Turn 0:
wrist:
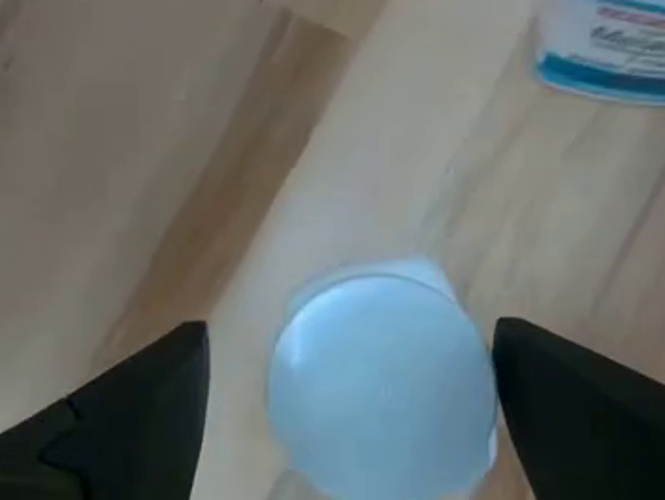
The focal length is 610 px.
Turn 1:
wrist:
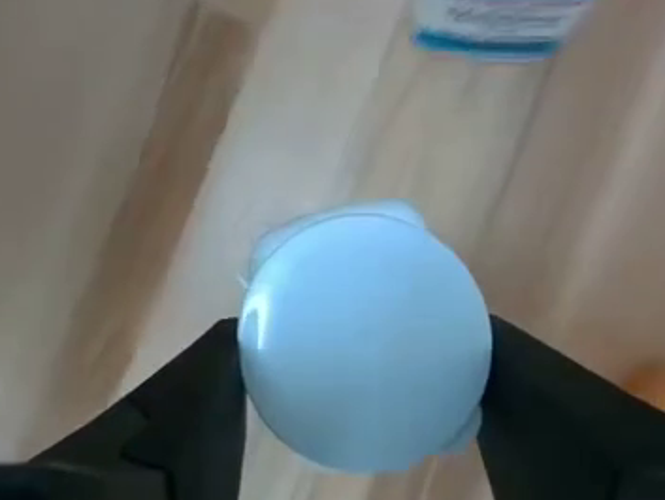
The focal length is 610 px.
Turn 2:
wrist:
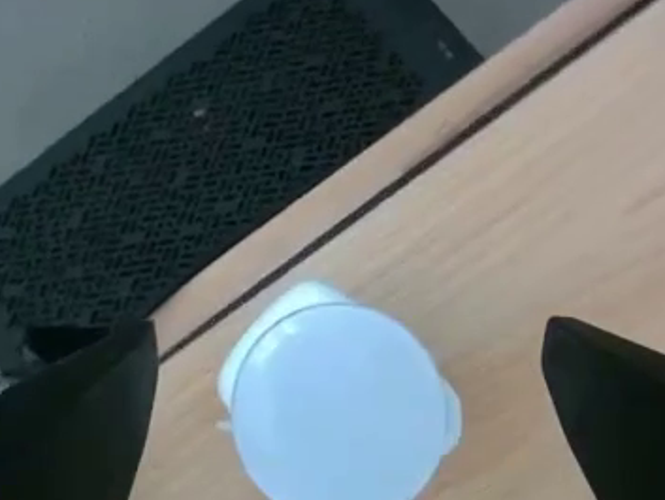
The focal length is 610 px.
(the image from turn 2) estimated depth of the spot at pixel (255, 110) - 66.0 cm
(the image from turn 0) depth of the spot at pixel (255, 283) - 19.4 cm
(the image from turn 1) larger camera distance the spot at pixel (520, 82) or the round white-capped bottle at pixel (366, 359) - The spot at pixel (520, 82)
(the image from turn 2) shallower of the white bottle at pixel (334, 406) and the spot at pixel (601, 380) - The spot at pixel (601, 380)
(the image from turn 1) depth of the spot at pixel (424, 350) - 9.5 cm
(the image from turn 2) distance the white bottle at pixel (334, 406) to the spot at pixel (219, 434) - 8.4 cm
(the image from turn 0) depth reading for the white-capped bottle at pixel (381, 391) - 10.3 cm
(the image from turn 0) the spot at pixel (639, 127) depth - 18.5 cm
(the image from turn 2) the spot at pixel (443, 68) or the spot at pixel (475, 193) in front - The spot at pixel (475, 193)
